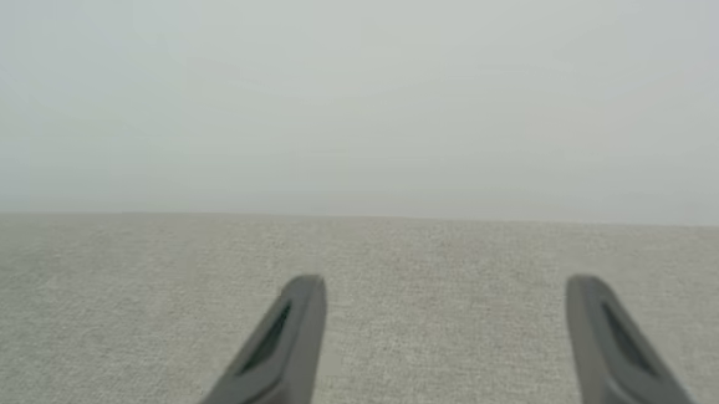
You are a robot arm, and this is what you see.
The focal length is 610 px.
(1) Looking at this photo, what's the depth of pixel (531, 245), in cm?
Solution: 42.8
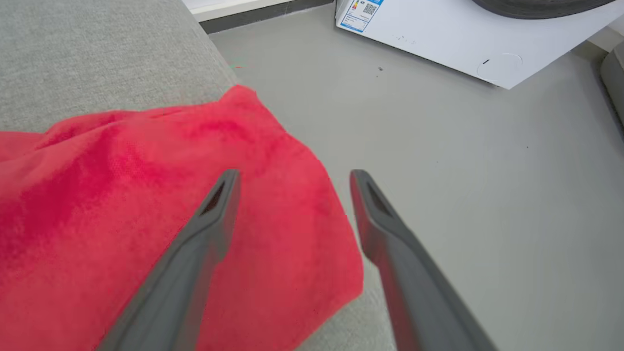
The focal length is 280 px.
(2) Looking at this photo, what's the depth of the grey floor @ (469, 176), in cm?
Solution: 76.9
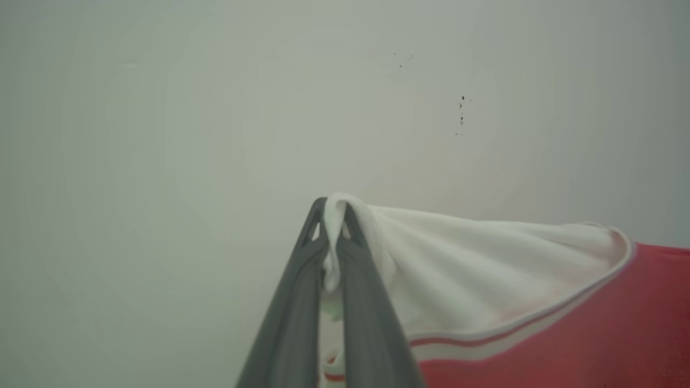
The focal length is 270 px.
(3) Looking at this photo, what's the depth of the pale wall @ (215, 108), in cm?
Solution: 38.7
